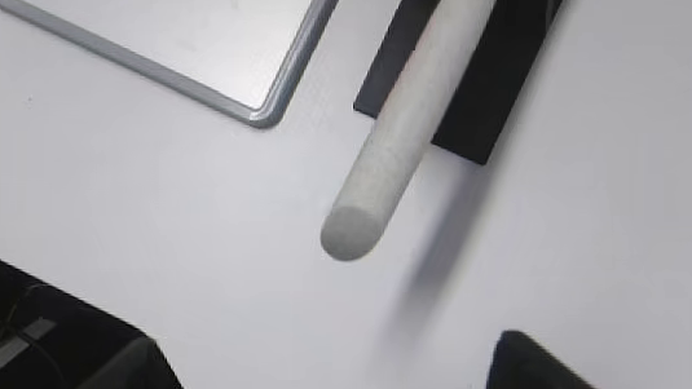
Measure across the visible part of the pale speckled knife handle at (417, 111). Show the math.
Physical span ≈ 1.7 cm
Edge pixels: (389, 97), (439, 122)
Span in the image = √((439 - 389)² + (122 - 97)²) = 56 px
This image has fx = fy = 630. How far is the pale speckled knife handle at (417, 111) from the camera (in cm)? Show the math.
Depth = focal length × physical span / span in the image = 630 × 1.7 / 56 = 19.1 cm
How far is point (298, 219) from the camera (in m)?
0.349
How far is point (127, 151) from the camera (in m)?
0.357
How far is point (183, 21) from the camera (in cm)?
35.2
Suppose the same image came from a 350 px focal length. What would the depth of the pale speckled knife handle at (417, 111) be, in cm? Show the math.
Depth = focal length × physical span / span in the image = 350 × 1.7 / 56 = 10.6 cm
